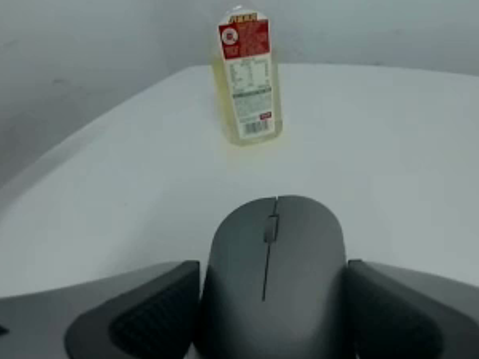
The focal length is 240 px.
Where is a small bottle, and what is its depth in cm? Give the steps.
Position in the image: (241, 32)
Opposite edges: (212, 34), (273, 27)
Size in pixels = √((273 − 212)² + (34 − 27)²) = 61 px
Real size ≈ 5.2 cm
Depth = focal length × real size ÷ size in pixels = 240 × 5.2 ÷ 61 = 20.5 cm
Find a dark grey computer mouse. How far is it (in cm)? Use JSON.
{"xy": [285, 329], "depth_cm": 6.8}
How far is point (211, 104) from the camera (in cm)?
36.3
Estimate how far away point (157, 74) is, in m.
0.86
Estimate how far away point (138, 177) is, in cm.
22.8
